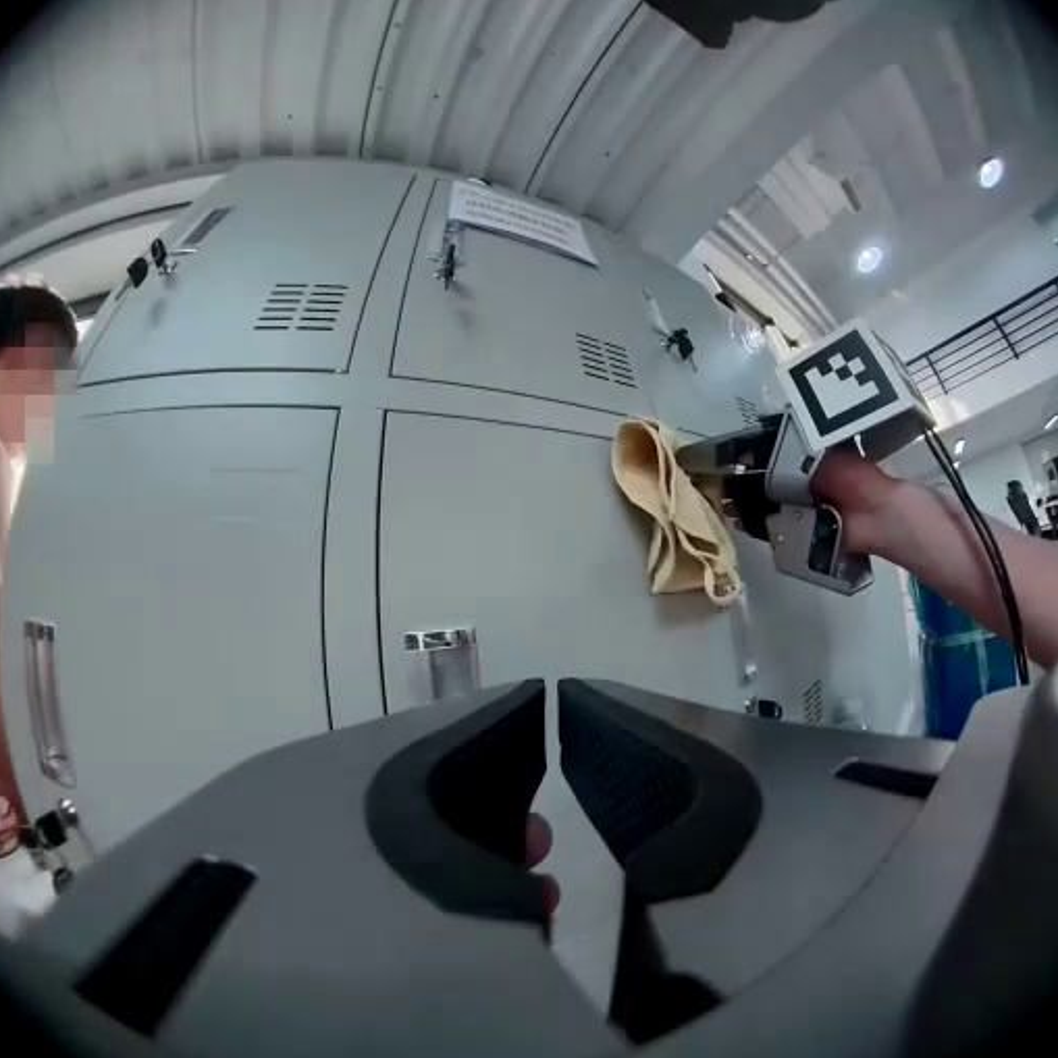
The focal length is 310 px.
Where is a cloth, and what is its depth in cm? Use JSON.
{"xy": [678, 510], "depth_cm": 24.6}
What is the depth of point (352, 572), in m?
0.159
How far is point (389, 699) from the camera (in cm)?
15.0
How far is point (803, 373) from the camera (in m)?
0.143
